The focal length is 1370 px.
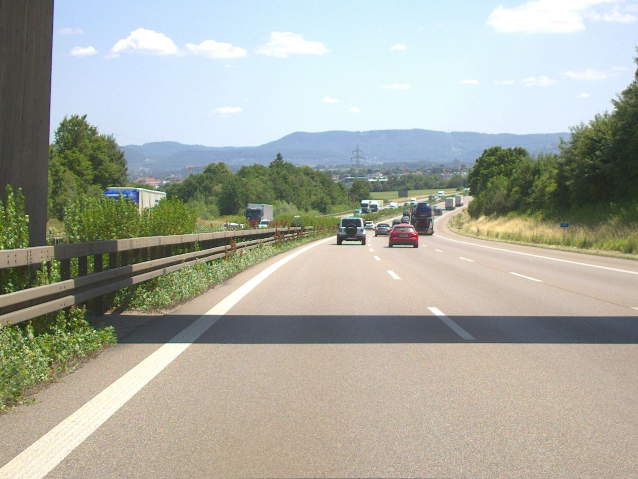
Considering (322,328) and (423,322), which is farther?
(423,322)

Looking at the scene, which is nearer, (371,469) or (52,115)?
(371,469)

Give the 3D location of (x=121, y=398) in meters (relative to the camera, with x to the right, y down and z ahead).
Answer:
(-1.70, 1.35, 11.77)

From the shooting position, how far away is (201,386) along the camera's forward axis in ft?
41.4

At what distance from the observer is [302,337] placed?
18071mm

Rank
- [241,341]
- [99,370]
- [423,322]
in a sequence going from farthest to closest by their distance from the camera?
[423,322] → [241,341] → [99,370]

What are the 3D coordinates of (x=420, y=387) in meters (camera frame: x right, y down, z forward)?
(0.95, 1.37, 12.73)

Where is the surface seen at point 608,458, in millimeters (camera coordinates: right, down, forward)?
(1886, 1418, 8885)

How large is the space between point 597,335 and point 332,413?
342 inches

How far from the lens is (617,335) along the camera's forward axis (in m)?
18.8

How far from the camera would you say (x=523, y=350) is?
16.5 m

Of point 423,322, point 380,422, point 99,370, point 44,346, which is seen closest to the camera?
point 380,422

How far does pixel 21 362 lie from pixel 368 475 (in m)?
4.20

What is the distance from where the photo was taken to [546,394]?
481 inches

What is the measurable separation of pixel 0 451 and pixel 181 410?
7.44 ft

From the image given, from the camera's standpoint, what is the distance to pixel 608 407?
1143 centimetres

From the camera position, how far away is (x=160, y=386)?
1265 centimetres

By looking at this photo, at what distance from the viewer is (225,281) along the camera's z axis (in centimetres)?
3070

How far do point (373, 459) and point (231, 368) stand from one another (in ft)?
17.9

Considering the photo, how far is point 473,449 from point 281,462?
4.58 ft

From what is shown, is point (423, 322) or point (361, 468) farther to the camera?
point (423, 322)

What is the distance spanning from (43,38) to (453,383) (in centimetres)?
888

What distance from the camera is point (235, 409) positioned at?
1112 centimetres
